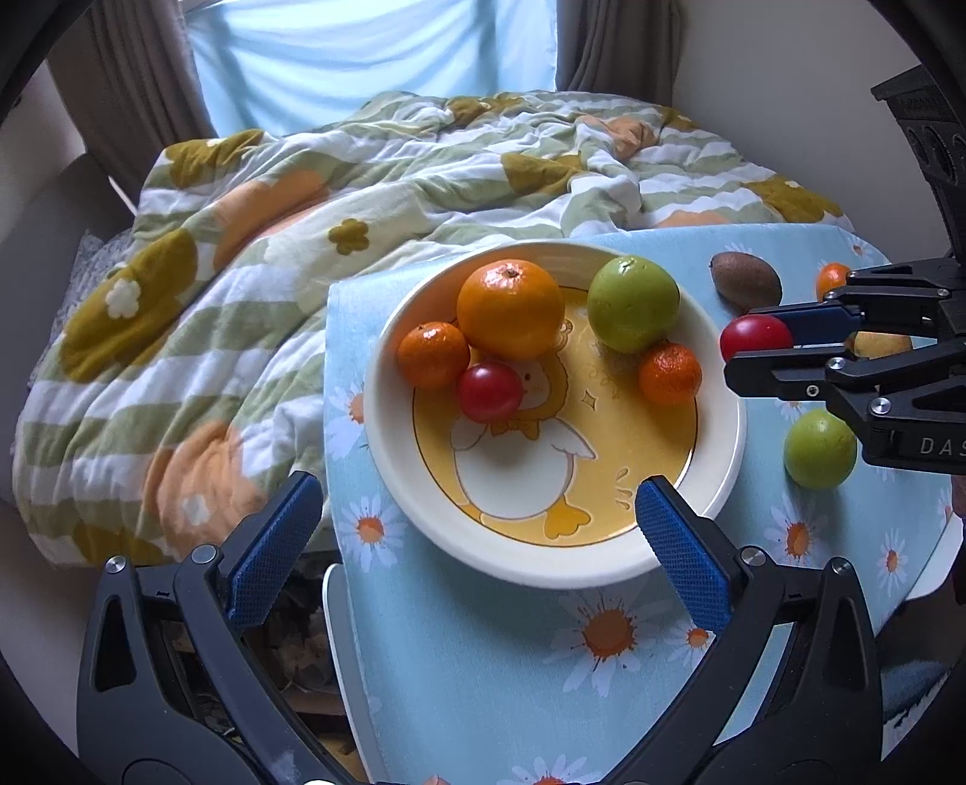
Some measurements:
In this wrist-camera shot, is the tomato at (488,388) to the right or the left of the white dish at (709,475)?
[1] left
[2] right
[1] left
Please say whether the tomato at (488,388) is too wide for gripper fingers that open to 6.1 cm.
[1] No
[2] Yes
[1] No
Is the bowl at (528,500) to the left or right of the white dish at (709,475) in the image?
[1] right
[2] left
[2] left
